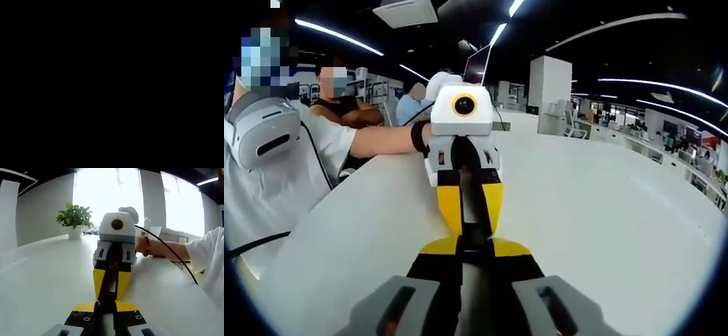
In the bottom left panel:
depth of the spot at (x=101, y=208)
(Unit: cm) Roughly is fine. 218 centimetres
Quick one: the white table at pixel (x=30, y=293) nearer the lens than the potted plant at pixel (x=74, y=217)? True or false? True
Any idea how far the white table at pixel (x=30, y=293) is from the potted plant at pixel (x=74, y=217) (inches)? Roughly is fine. 30 inches
